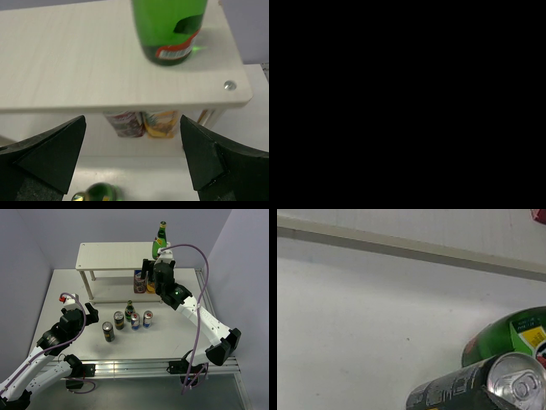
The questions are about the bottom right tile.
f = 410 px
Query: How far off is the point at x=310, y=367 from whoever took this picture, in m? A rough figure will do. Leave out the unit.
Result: 0.38
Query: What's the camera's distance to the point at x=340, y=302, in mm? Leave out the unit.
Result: 415
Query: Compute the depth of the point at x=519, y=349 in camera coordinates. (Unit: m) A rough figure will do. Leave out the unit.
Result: 0.36
